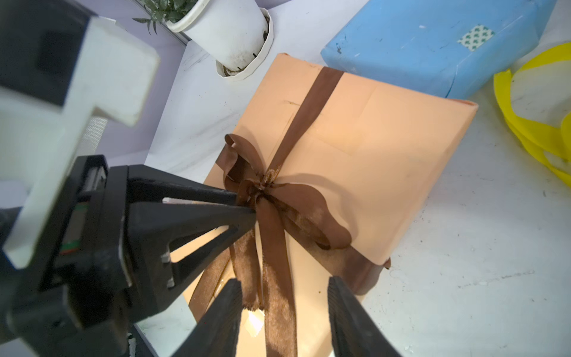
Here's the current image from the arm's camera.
Prompt: left/right + up/down from the gripper's centerline to the dark brown ribbon bow at (x=263, y=197)
Response: Left 0.6 inches, up 0.2 inches

Prompt: Could you estimate how far the dark brown ribbon bow at (x=263, y=197) is from the camera?
A) 6.0 inches
B) 4.1 inches
Response: A)

